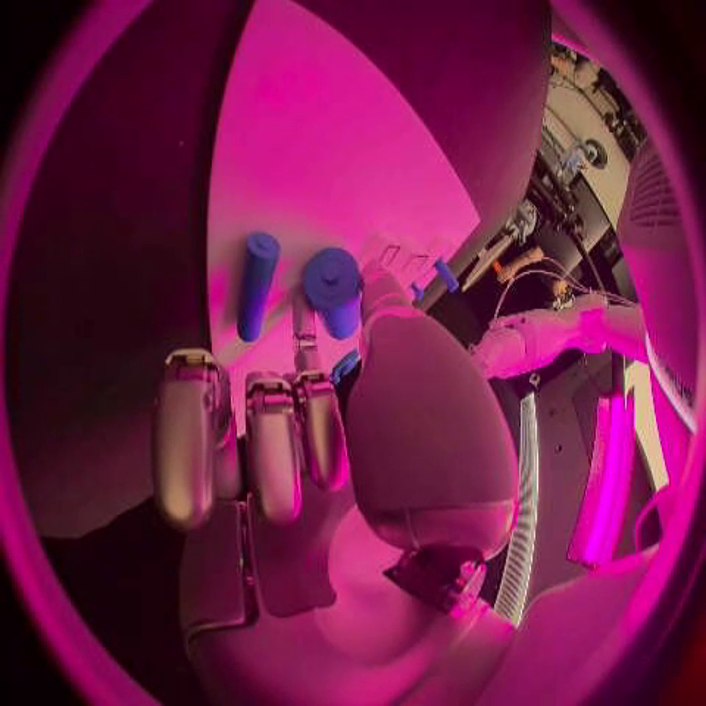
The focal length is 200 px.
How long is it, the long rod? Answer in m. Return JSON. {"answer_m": 0.048}
